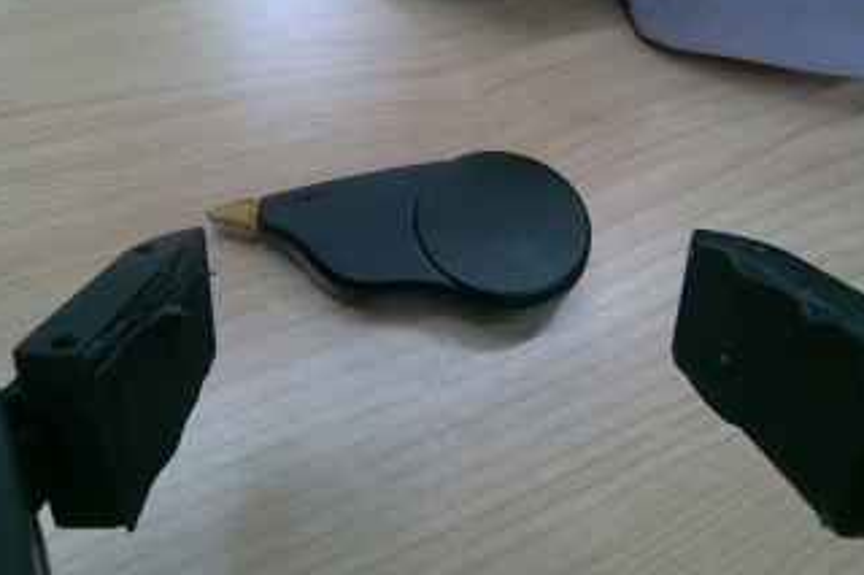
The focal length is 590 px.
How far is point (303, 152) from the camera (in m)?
0.19
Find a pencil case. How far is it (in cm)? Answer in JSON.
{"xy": [822, 1], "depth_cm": 19.7}
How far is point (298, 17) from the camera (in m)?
0.22
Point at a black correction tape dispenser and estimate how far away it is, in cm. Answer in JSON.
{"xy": [454, 236], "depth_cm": 15.4}
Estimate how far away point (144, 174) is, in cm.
17.9
